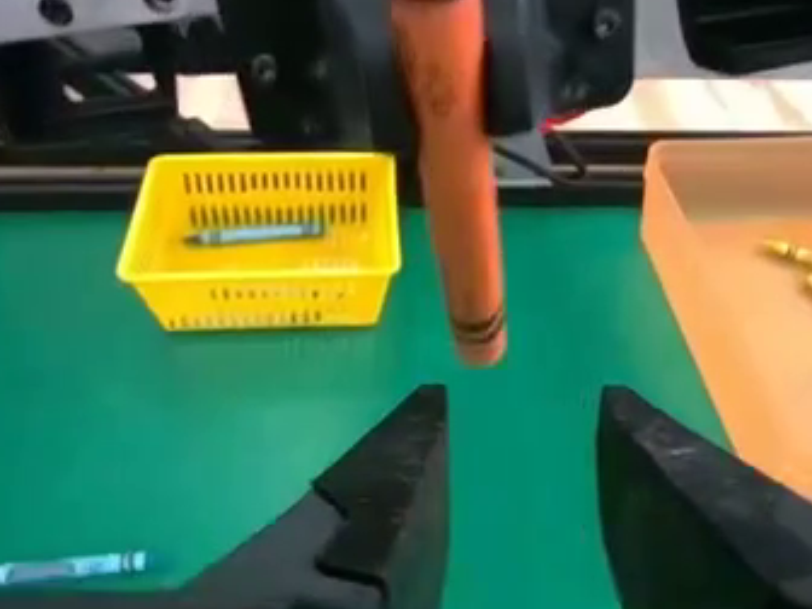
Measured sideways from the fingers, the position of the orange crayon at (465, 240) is 1 centimetre left.
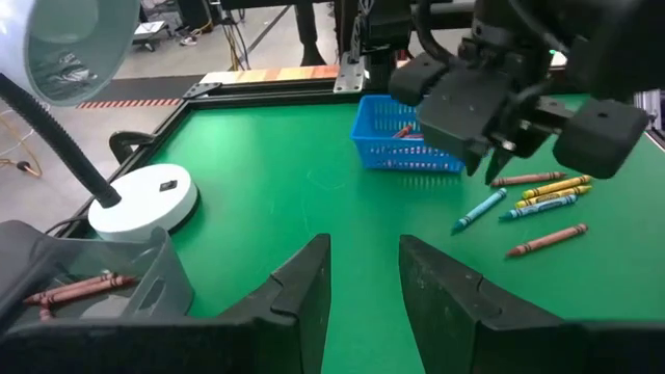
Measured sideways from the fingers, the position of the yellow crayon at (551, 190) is 23 centimetres right.
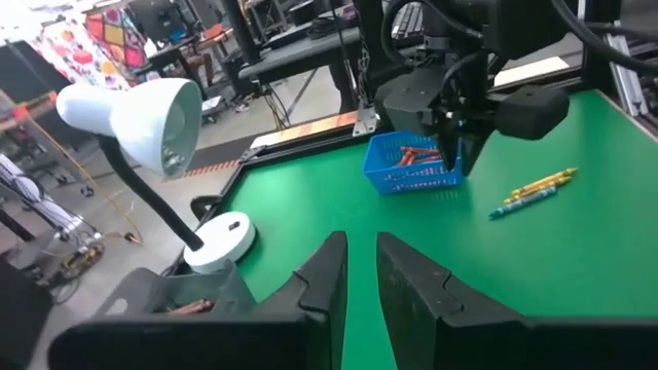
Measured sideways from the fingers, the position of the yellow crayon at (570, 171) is 30 centimetres right.
